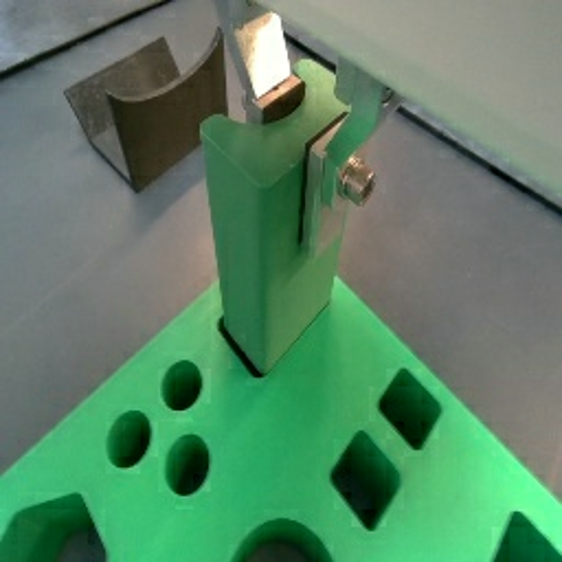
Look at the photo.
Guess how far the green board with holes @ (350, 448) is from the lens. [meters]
about 0.191 m
